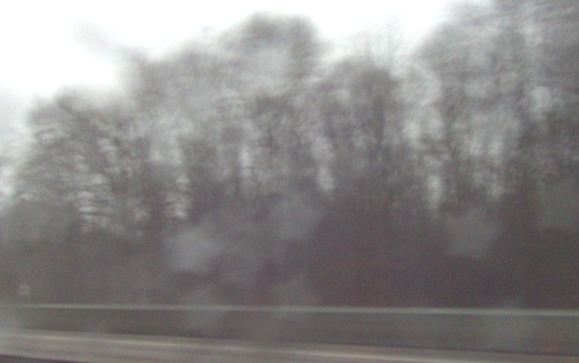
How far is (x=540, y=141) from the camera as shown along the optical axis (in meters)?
35.6

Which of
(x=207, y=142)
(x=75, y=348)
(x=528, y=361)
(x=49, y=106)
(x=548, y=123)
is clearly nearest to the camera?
(x=49, y=106)

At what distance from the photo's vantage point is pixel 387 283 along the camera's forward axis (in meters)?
3.84

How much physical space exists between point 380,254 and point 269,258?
30.7 inches

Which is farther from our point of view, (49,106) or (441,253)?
(441,253)

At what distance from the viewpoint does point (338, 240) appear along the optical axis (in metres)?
4.12

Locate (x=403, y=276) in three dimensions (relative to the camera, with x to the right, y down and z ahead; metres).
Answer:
(0.58, 0.48, 3.83)

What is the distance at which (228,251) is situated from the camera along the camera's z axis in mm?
4150

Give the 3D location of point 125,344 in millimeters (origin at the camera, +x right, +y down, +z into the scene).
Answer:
(-1124, 1084, 5008)

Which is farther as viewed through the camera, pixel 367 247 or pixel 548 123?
pixel 548 123

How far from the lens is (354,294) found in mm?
4045

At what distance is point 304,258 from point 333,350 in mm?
507

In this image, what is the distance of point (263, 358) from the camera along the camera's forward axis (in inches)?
167

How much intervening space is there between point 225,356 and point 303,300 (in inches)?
26.8

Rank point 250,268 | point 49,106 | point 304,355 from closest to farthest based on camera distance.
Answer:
point 49,106
point 304,355
point 250,268

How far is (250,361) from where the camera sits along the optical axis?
14.1ft

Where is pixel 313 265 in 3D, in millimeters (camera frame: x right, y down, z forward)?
(130, 455, 4128)

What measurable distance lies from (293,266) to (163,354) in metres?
1.15

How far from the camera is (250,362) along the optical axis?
169 inches

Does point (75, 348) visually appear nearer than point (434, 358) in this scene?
No

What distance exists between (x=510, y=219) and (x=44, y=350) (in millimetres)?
35147

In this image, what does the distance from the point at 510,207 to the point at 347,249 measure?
3578 cm

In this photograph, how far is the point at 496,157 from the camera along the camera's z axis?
37272mm
